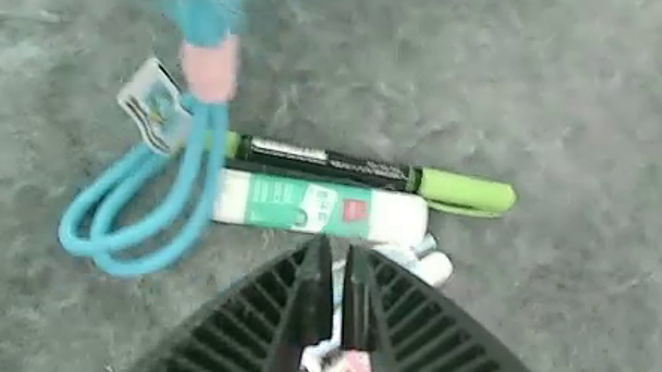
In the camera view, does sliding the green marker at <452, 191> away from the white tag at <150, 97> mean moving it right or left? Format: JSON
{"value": "right"}
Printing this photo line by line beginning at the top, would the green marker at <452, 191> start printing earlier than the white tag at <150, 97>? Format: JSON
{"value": "no"}
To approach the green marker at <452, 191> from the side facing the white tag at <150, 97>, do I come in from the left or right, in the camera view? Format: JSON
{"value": "left"}
